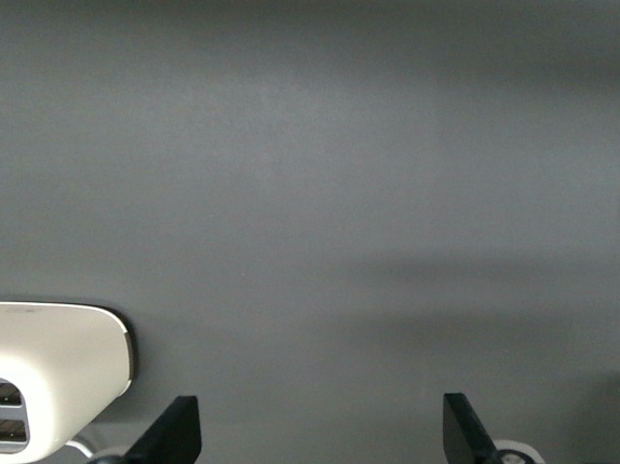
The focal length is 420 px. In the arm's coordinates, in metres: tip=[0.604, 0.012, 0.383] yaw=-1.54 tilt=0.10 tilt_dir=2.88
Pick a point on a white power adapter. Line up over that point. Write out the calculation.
White power adapter: at (66, 353)
Spot straight below the gripper: (349, 257)
Gap right in the image: about -0.311 m
Gap up in the image: about -0.082 m
Image right, in the arm's axes = (cos(yaw), sin(yaw)) = (cos(-1.54), sin(-1.54)) = (0.031, -1.000)
Image up, in the arm's axes = (-sin(yaw), cos(yaw)) = (1.000, 0.031)
Move = gap right * image right + gap up * image up = -0.311 * (0.031, -1.000) + (-0.082) * (1.000, 0.031) = (-0.092, 0.308) m
New position = tip + move = (0.604, 0.012) + (-0.092, 0.308) = (0.512, 0.320) m
Length of the move = sqrt((-0.092)^2 + 0.308^2) = 0.321 m
Lined up before moving (within 0.02 m)? 0.321 >= 0.02, so no
